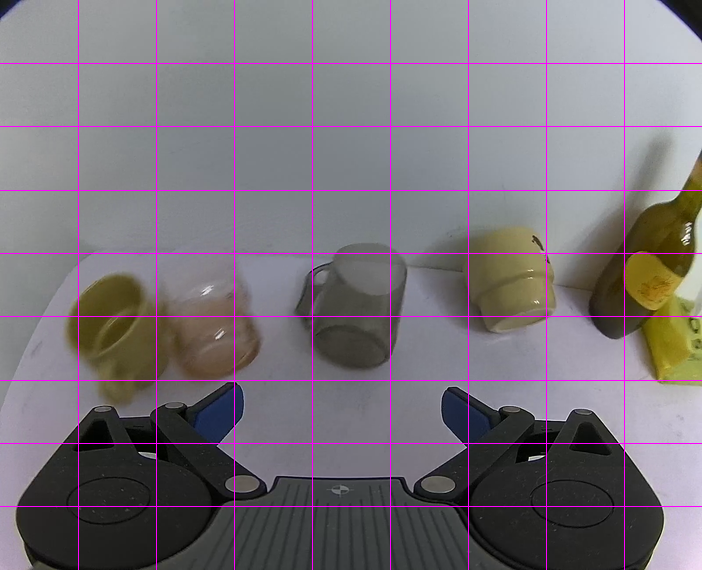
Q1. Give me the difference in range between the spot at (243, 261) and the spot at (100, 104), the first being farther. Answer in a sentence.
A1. How much farther the spot at (243, 261) is than the spot at (100, 104) from the camera: 16.3 cm.

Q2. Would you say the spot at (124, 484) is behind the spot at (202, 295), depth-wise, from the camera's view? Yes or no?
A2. no

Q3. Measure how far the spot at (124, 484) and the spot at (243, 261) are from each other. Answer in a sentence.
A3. The distance of the spot at (124, 484) from the spot at (243, 261) is about 34.5 cm.

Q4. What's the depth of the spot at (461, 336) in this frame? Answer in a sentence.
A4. Measured from the camera, the spot at (461, 336) is 32.1 cm away.

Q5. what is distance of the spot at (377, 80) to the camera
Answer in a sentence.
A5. The range from the camera to the spot at (377, 80) is 21.1 cm.

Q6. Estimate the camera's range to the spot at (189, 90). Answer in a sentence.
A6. The z-distance from the camera to the spot at (189, 90) is 21.6 cm.

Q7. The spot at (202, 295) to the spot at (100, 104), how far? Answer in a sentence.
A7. The spot at (202, 295) and the spot at (100, 104) sit about 23.6 cm from each other.

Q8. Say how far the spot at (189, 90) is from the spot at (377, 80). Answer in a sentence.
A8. The 3D distance between the spot at (189, 90) and the spot at (377, 80) comes to 16.2 cm.

